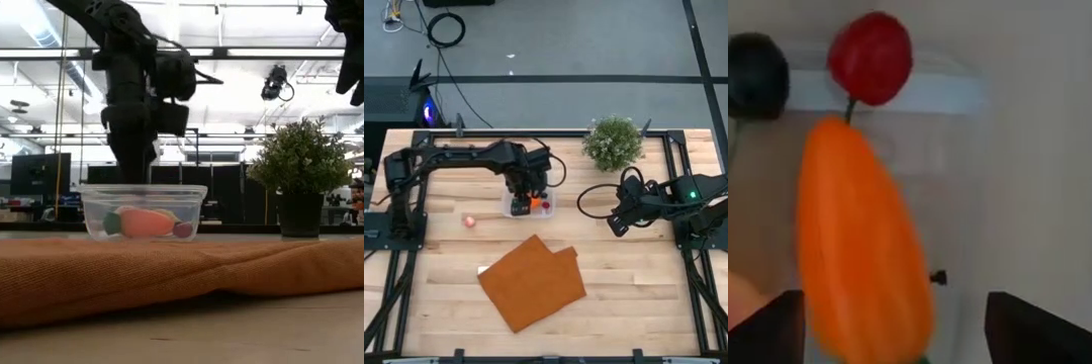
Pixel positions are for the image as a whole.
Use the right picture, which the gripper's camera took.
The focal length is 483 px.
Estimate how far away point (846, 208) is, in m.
0.117
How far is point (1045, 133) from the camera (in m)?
0.156
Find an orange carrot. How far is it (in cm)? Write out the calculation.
Location: (859, 238)
Edge pixels: (803, 285), (925, 264)
Size in the image = sqrt((925 - 803)^2 + (285 - 264)^2) = 124 px
Actual size ≈ 3.2 cm
Distance = focal length * actual size / size in the image = 483 * 3.2 / 124 = 12.5 cm
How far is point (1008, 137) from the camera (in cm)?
15.5
